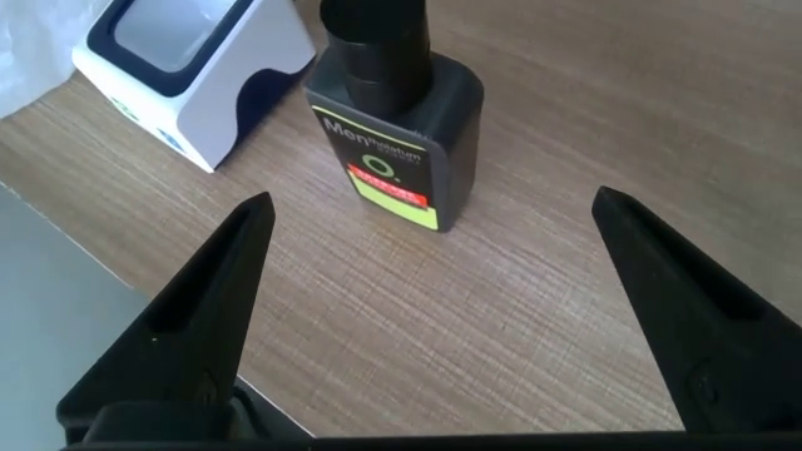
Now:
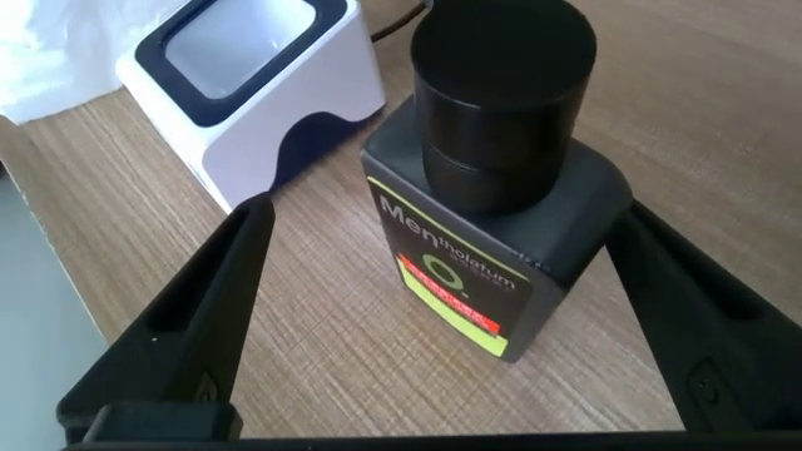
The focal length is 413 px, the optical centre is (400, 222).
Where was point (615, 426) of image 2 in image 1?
[525, 260]
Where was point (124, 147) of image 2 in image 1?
[92, 131]
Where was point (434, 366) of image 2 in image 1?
[392, 248]
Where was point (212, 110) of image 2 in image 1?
[174, 82]
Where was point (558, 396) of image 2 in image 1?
[482, 248]
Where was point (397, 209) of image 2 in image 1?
[337, 125]
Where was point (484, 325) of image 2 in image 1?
[416, 201]
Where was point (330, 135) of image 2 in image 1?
[275, 89]
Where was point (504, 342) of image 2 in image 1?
[433, 212]
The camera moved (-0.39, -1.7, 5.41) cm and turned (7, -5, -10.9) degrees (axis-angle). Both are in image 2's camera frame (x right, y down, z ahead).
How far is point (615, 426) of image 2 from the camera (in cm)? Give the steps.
Same point in image 1: (525, 260)
Lens distortion: small
Without the rotation = (525, 260) rotated by (-7, 5, 10.9) degrees = (554, 341)
Disparity in y = 341 - 426 = -85 px
Pixels from centre = 341 - 222 = 119 px
Depth = (focal length · move down - pixels from centre · move ahead) / disparity = (413 · (-1.7) - 119 · 5.41) / (-85) = (-702.1 - 643.79) / (-85) = -1345.89 / (-85) = 15.8 cm
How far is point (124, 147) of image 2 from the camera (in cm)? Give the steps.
Same point in image 1: (92, 131)
Lens distortion: small
Without the rotation = (92, 131) rotated by (-7, 5, 10.9) degrees = (167, 138)
Disparity in x = 167 - 124 = 43 px
Pixels from centre = 167 - 400 = -233 px
Depth = (focal length · move right - pixels from centre · move ahead) / disparity = (413 · (-0.39) - (-233) · 5.41) / 43 = (-161.07 - (-1260.53)) / 43 = 1099.46 / 43 = 25.6 cm
